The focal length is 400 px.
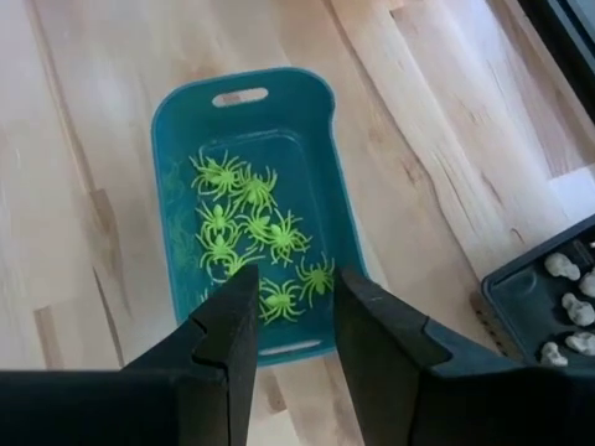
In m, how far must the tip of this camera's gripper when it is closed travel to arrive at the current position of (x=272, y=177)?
0.165

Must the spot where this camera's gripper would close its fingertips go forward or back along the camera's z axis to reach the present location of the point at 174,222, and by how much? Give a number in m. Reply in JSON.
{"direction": "forward", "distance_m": 0.113}

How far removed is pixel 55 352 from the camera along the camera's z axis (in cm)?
23.9

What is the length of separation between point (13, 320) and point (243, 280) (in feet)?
0.746

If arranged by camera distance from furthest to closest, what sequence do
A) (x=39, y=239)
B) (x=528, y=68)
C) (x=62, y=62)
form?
(x=528, y=68) > (x=62, y=62) > (x=39, y=239)

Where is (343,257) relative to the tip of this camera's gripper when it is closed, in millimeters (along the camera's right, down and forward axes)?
(26, 3, 138)

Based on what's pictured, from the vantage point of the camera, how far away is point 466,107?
29.7cm

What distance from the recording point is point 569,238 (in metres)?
0.224

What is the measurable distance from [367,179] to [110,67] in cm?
20.3

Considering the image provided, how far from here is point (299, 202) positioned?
264 mm

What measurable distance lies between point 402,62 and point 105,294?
0.263 meters

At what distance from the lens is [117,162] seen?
0.269 meters

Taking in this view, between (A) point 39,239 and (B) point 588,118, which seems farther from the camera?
(B) point 588,118

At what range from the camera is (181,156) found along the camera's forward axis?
10.03 inches

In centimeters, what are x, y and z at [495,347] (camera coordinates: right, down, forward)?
(12.2, 7.7, 25.9)

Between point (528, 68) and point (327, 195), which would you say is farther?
point (528, 68)

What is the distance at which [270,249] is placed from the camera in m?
0.255

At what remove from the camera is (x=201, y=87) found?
0.730 ft

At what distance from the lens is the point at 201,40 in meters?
0.295

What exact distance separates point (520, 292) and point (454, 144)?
107 millimetres

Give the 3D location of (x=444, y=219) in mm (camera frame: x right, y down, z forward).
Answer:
(97, -2, 277)

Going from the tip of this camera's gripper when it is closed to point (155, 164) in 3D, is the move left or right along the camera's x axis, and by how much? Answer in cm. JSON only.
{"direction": "left", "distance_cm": 7.6}

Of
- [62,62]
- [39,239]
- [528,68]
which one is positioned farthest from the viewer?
[528,68]

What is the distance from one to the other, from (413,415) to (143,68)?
0.295m

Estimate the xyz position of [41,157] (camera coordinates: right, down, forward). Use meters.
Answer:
(-0.178, -0.045, 0.265)

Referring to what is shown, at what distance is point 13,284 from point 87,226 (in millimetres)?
59

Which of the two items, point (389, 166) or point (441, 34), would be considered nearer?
point (389, 166)
